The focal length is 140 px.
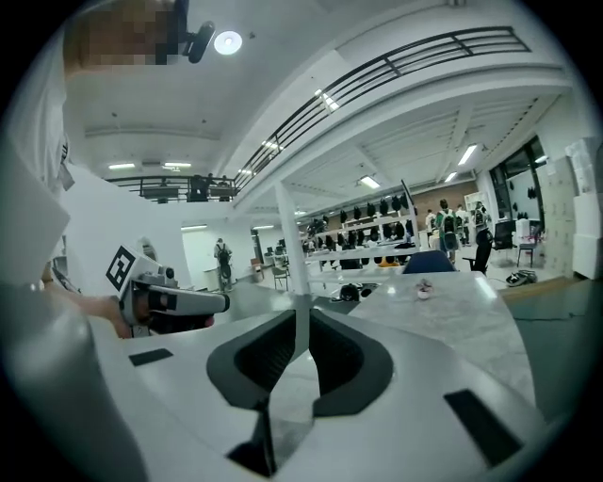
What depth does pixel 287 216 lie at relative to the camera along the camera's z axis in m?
2.74

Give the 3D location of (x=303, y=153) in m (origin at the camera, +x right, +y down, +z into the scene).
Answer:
(0.019, -1.476, 2.214)

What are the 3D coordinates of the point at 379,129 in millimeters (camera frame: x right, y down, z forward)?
(1011, -1468, 1466)

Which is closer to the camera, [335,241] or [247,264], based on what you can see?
[335,241]

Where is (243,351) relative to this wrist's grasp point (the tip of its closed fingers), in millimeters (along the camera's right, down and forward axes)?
(-22, 3, -49)

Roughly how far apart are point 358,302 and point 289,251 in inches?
61.24

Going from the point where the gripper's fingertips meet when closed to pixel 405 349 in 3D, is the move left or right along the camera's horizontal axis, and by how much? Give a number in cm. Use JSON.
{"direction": "right", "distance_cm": 5.6}

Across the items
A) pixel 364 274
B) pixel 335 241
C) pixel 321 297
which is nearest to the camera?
pixel 364 274

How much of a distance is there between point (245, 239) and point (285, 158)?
11.345ft

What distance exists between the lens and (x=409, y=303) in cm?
55.4

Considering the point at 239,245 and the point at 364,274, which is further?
the point at 239,245

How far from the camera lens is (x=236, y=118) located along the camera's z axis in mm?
2874

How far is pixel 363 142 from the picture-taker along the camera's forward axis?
7.199 ft

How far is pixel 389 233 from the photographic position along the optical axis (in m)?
2.15

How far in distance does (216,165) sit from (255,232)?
2.85m

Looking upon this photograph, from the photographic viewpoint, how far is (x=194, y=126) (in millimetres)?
2673

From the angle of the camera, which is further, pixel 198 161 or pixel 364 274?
pixel 198 161

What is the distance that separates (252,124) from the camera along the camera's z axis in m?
3.10

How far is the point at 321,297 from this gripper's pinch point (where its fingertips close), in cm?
266.6

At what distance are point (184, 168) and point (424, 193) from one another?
8809 millimetres

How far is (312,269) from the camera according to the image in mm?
3311

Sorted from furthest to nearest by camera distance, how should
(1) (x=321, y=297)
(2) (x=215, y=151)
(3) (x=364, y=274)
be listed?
(2) (x=215, y=151)
(1) (x=321, y=297)
(3) (x=364, y=274)

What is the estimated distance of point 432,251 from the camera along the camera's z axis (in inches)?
37.71

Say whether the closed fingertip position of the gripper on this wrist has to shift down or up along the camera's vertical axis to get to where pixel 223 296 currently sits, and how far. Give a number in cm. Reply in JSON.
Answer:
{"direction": "down", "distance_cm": 2.4}

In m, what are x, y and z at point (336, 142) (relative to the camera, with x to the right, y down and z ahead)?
(0.493, -1.413, 1.795)

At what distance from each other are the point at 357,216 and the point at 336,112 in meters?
1.71

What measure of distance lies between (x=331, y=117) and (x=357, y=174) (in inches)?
81.17
